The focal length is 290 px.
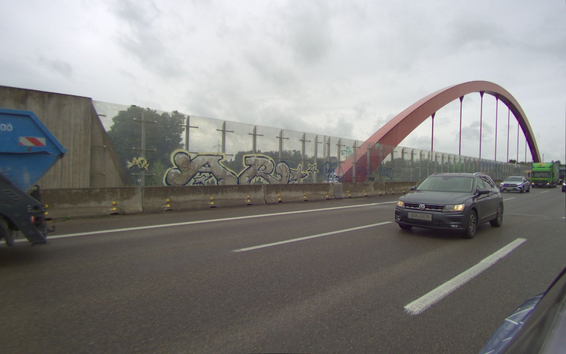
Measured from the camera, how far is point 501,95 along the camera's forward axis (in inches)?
2154

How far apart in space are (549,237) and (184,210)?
38.0 ft

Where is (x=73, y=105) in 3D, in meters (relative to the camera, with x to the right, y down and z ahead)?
(-7.69, -2.45, 10.96)

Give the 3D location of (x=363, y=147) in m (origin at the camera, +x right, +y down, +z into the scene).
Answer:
(7.29, -2.14, 25.42)

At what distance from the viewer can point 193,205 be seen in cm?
1286

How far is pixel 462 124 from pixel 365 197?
30.9m

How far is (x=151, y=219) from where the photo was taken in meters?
9.82

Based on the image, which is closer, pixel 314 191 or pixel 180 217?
pixel 180 217

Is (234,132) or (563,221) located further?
(234,132)

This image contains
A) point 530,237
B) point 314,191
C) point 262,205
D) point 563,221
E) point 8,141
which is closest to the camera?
point 8,141

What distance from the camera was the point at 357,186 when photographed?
2087cm

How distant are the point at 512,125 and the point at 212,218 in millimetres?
73433

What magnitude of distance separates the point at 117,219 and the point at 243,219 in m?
4.13

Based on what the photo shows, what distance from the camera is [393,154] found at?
26.5m

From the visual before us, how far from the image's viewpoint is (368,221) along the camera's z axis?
9471mm

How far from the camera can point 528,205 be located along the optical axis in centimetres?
1503

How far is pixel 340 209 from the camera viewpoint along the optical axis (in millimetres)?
12913

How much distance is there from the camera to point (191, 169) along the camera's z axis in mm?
14020

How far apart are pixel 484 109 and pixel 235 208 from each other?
170 ft

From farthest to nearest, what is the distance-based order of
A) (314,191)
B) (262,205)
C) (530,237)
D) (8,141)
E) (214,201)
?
(314,191)
(262,205)
(214,201)
(530,237)
(8,141)

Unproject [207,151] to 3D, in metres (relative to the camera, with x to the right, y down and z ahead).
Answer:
(-3.56, -1.04, 14.52)

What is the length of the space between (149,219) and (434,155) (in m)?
34.8

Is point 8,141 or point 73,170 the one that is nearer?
point 8,141
